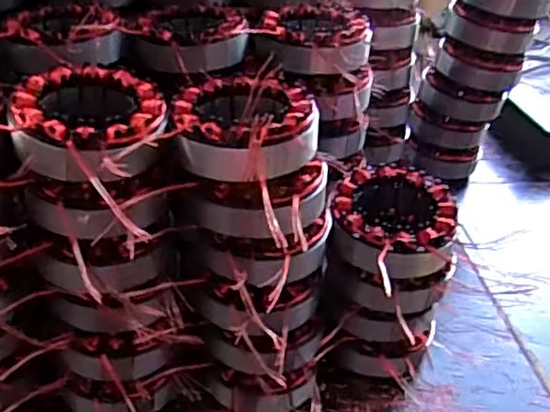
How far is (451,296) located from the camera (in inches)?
23.21

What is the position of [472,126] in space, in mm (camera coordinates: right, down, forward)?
(209, -84, 708)

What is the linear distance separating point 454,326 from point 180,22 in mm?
341

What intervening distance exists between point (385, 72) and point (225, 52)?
19.3cm

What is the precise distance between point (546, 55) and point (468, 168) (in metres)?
0.46

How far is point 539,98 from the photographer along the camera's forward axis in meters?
0.95

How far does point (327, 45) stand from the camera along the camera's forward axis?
0.48 metres

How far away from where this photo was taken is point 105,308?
401 mm

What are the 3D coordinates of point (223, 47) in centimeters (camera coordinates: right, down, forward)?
(-3.8, -11.6, 47.8)

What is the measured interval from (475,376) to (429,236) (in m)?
0.16

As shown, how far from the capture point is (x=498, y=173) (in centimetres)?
81.8

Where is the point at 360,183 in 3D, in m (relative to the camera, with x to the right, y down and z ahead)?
(0.060, -0.016, 0.468)

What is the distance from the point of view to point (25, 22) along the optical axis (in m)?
0.49

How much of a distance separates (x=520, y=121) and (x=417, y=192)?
40.6cm

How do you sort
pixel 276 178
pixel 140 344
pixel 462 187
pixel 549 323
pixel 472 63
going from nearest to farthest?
pixel 276 178 < pixel 140 344 < pixel 549 323 < pixel 472 63 < pixel 462 187

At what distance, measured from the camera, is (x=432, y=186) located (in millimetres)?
467

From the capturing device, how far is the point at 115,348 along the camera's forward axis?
42.0 centimetres

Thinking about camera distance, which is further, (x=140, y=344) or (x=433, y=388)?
(x=433, y=388)

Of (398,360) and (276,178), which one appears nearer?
(276,178)

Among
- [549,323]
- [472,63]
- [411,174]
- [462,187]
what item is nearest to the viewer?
[411,174]

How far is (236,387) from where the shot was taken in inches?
18.12

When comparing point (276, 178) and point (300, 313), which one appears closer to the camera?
point (276, 178)

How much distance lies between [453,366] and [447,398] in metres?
0.04
